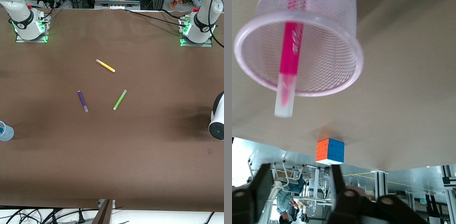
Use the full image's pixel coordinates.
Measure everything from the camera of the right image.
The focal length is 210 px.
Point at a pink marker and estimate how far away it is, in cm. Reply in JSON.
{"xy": [292, 40], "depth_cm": 14.0}
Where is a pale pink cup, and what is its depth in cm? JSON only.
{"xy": [333, 45], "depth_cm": 18.9}
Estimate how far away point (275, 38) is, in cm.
19.2
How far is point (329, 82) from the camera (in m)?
0.178
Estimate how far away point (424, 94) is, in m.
0.337
